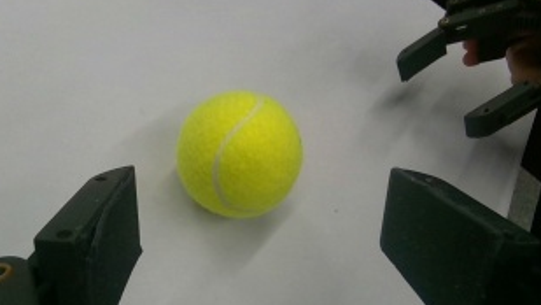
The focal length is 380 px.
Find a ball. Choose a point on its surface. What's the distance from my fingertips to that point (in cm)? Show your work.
Where the fingertips would meet: pixel (256, 194), depth ≈ 11.2 cm
Ball: pixel (242, 153), depth ≈ 17.3 cm
Forward = object depth - fingertip depth = 17.3 - 11.2 = 6.1 cm
Right of the fingertips ≈ -0.1 cm
Down from the fingertips ≈ -1.8 cm
Total distance = √(forward² + right² + down²) = √(6.1² + (-0.1)² + (-1.8)²) = 6.4 cm
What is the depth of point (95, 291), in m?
0.073
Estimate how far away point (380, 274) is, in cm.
23.6
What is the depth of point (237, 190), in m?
0.179
